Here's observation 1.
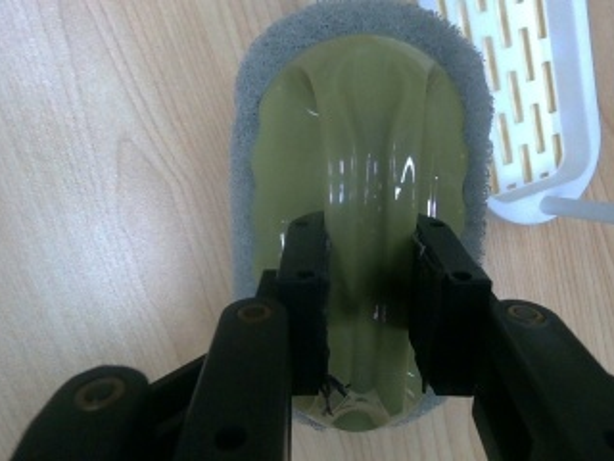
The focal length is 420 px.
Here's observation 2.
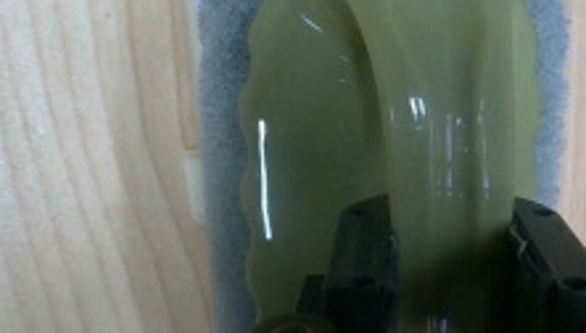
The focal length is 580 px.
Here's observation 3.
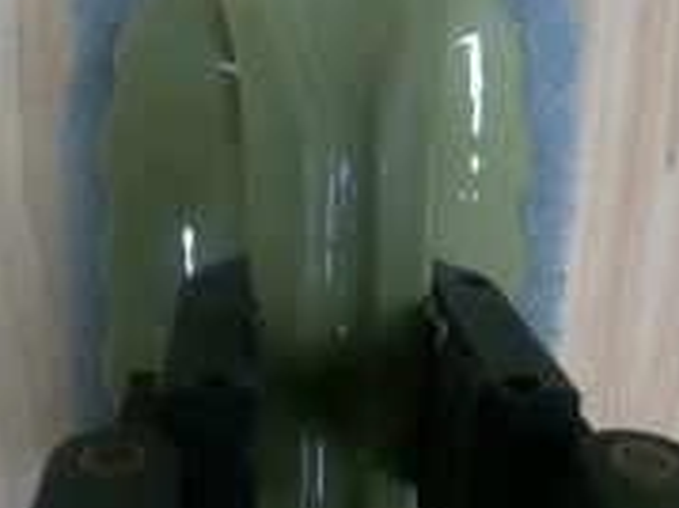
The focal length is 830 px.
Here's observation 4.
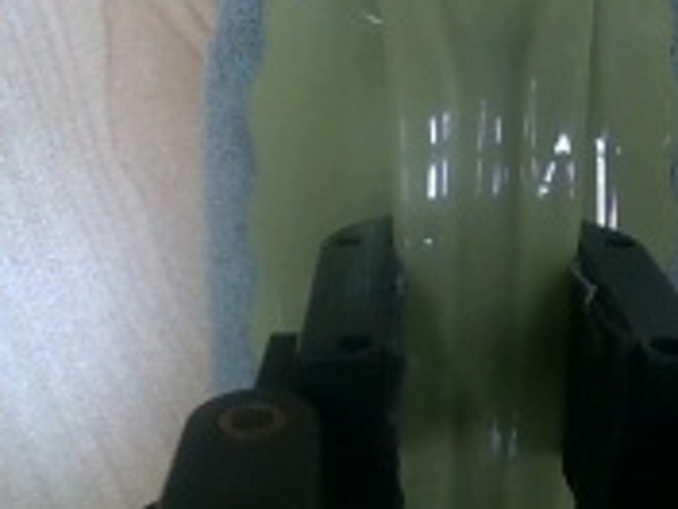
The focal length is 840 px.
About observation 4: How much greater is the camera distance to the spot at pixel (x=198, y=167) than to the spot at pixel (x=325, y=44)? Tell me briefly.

Looks like 68 millimeters.

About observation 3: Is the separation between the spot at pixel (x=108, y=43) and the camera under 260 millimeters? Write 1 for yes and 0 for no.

1

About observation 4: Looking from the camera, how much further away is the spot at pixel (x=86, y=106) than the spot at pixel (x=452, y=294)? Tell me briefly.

By about 68 millimeters.

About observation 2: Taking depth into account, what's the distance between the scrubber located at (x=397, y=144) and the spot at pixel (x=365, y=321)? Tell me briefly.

Somewhere around 29 millimeters.

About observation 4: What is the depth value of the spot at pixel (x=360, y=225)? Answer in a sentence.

It's about 98 millimeters away.

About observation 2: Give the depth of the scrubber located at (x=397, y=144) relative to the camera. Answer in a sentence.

The camera is 89 millimeters from the scrubber located at (x=397, y=144).

